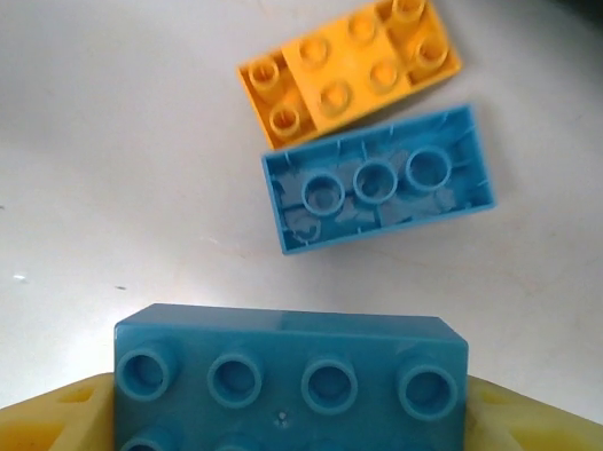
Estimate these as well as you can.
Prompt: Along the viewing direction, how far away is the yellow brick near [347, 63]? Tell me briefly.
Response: It's roughly 14.1 centimetres from the lens.

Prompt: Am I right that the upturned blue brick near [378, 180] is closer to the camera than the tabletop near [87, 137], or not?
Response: Yes.

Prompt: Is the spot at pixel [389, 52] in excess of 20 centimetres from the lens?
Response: No.

